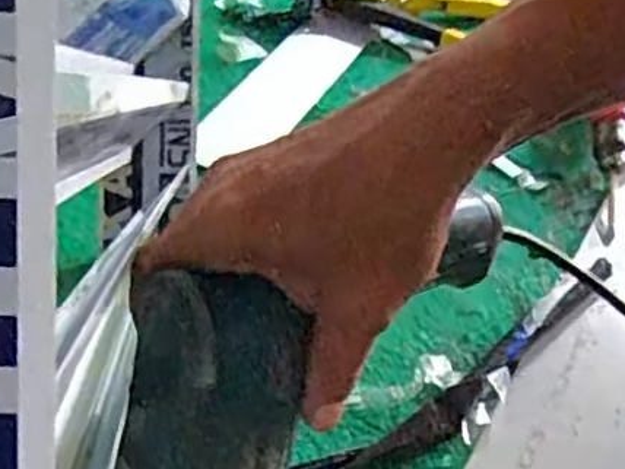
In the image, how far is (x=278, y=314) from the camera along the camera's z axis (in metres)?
0.343

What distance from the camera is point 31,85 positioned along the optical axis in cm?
14.0

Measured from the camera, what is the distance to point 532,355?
66.6cm

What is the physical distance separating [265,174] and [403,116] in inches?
2.12

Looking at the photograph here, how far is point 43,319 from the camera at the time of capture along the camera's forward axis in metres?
0.146

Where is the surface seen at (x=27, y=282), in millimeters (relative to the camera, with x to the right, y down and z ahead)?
(-46, 8, 145)

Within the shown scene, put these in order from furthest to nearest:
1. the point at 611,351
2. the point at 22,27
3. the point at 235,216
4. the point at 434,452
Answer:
the point at 611,351
the point at 434,452
the point at 235,216
the point at 22,27

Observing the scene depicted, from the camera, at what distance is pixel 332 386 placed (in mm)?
361

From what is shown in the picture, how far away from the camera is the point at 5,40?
0.138 metres

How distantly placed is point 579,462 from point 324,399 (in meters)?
0.310

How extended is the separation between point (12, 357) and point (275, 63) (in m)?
0.846

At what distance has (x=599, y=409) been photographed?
643mm

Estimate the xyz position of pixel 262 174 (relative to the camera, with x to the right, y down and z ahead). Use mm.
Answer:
(-18, -22, 332)

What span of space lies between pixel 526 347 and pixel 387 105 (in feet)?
1.242

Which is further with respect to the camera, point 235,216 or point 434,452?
point 434,452

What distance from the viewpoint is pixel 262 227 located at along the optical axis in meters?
0.327

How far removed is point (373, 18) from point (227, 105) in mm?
223

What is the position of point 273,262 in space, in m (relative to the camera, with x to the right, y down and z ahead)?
(-0.014, 0.010, 0.330)

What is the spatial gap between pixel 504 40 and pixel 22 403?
9.58 inches

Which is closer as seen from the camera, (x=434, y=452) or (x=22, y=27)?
(x=22, y=27)

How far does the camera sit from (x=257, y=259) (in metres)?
0.332

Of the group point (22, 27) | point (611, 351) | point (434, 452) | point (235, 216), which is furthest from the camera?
point (611, 351)
